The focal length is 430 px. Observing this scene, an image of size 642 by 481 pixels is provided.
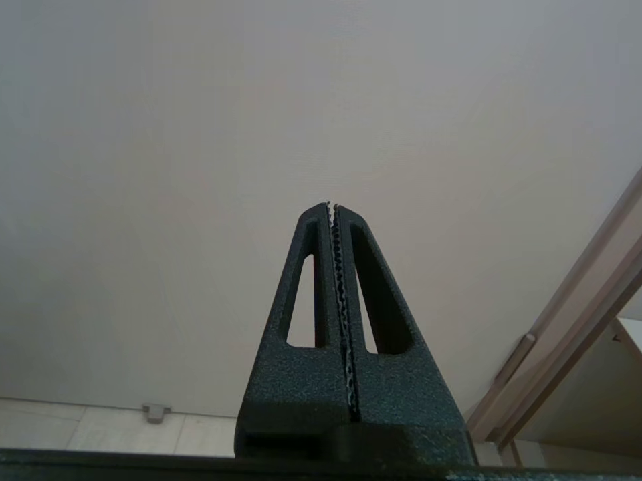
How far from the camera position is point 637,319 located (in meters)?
0.64

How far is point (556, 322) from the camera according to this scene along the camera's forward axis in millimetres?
669

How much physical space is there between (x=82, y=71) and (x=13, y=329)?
0.49 metres

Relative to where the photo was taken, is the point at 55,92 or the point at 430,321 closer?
the point at 55,92

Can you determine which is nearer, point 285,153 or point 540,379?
point 285,153

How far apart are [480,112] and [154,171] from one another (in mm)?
383

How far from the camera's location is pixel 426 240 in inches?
23.21

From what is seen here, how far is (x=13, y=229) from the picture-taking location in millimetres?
570

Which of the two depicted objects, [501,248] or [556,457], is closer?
[501,248]

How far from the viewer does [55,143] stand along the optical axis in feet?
1.63

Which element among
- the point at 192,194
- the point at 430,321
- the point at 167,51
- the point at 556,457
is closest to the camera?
the point at 167,51

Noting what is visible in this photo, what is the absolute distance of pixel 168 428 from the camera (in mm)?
787

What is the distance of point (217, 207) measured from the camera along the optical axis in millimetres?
553

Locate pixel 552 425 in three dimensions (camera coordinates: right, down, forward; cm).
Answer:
(42.3, 34.0, 82.7)

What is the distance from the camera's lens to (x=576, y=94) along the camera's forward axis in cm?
47.6

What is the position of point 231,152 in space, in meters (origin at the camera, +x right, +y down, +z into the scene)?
(-0.107, -0.104, 0.507)

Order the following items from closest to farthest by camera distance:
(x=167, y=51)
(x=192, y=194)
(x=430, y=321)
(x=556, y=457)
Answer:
(x=167, y=51) → (x=192, y=194) → (x=430, y=321) → (x=556, y=457)

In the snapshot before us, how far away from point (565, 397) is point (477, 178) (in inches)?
18.40

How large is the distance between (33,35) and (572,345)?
2.692 feet

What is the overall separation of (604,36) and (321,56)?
276mm

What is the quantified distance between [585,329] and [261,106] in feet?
1.86

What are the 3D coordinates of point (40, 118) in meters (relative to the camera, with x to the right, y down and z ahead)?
(-0.326, -0.142, 0.477)

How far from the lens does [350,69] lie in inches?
17.88
